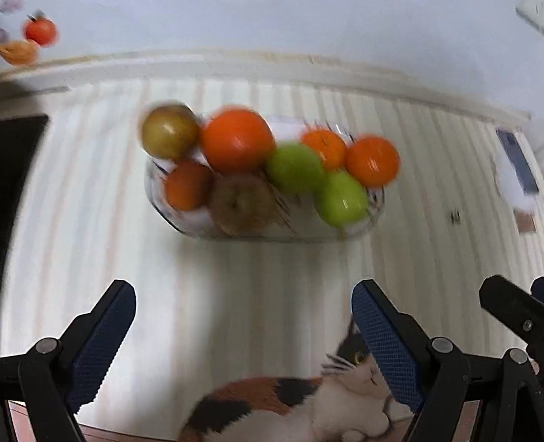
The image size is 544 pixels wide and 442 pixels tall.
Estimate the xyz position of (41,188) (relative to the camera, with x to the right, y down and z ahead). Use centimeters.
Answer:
(-30.2, -3.8, 30.9)

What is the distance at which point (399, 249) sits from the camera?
364mm

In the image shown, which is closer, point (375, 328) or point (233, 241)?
point (375, 328)

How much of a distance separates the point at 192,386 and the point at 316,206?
0.235 m

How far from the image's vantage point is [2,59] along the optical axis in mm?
288

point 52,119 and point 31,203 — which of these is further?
point 52,119

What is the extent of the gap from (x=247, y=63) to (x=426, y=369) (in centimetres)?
43.2

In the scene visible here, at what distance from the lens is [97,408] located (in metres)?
0.235

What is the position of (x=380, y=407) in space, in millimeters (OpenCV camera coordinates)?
(130, 217, 285)

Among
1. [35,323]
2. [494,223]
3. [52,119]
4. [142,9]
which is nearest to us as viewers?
[35,323]

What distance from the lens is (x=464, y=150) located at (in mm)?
460

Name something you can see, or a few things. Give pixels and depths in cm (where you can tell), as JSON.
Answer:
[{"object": "glass fruit bowl", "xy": [373, 216]}, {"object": "cat-print mat", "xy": [289, 416], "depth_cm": 27.0}]

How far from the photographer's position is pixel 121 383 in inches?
9.94

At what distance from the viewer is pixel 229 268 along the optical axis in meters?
0.320

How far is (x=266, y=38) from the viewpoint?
0.370 metres

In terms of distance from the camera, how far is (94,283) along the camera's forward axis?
28.5cm

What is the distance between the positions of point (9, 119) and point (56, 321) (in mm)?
343

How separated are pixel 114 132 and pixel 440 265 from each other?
482 millimetres
